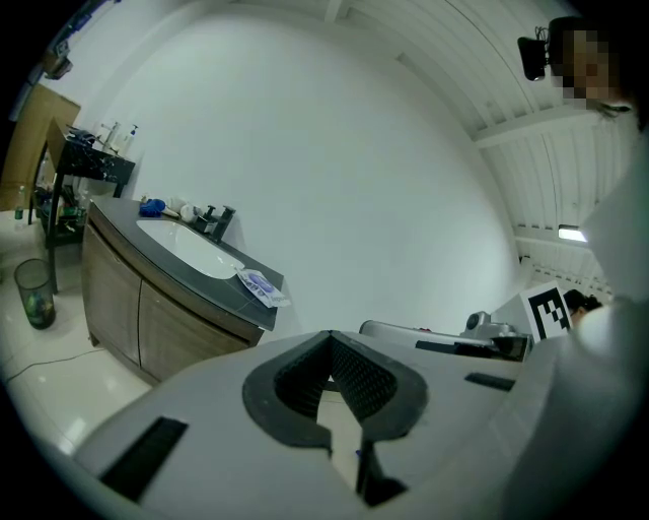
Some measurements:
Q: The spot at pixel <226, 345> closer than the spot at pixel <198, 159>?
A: yep
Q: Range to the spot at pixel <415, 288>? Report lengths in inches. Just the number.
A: 32
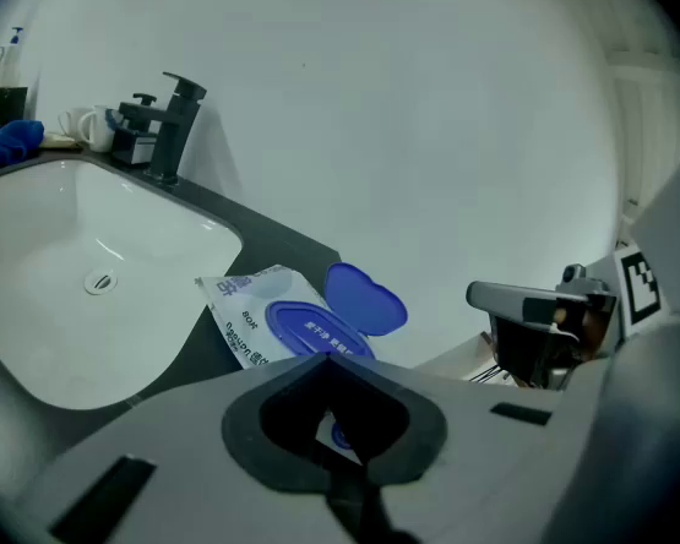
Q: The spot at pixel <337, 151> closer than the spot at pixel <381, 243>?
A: yep
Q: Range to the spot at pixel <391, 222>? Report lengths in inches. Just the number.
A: 16
